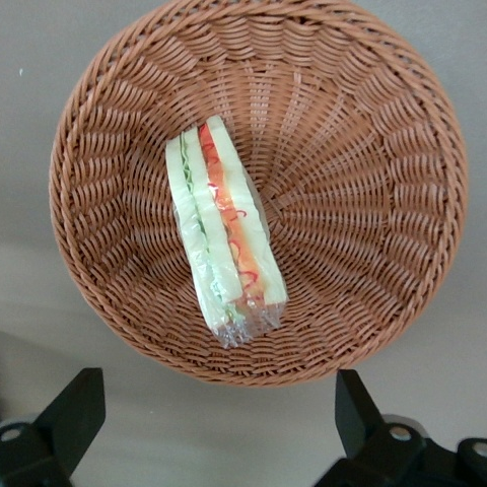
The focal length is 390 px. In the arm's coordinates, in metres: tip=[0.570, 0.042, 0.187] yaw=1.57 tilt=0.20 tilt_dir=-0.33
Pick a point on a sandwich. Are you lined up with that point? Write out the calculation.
Sandwich: pixel (222, 233)
Where the gripper would land: (236, 305)
Error right in the image: about -0.011 m
Error up in the image: about 0.030 m
Image right, in the arm's axes = (cos(yaw), sin(yaw)) = (cos(1.57), sin(1.57)) = (0.001, 1.000)
Image up, in the arm's axes = (-sin(yaw), cos(yaw)) = (-1.000, 0.001)
Move = error right * image right + error up * image up = -0.011 * (0.001, 1.000) + 0.030 * (-1.000, 0.001) = (-0.030, -0.011) m
Goal = tip + move = (0.570, 0.042) + (-0.030, -0.011) = (0.540, 0.031) m
Distance to move = sqrt((-0.030)^2 + (-0.011)^2) = 0.032 m
Lined up (within 0.02 m)? 0.032 >= 0.02, so no
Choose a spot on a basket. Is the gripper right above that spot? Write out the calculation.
Basket: pixel (381, 203)
Where the gripper would land: (236, 305)
Error right in the image: about 0.107 m
Error up in the image: about 0.028 m
Image right, in the arm's axes = (cos(yaw), sin(yaw)) = (cos(1.57), sin(1.57)) = (0.001, 1.000)
Image up, in the arm's axes = (-sin(yaw), cos(yaw)) = (-1.000, 0.001)
Move = error right * image right + error up * image up = 0.107 * (0.001, 1.000) + 0.028 * (-1.000, 0.001) = (-0.028, 0.107) m
Goal = tip + move = (0.570, 0.042) + (-0.028, 0.107) = (0.542, 0.149) m
Distance to move = sqrt((-0.028)^2 + 0.107^2) = 0.111 m
Lined up (within 0.02 m)? 0.111 >= 0.02, so no
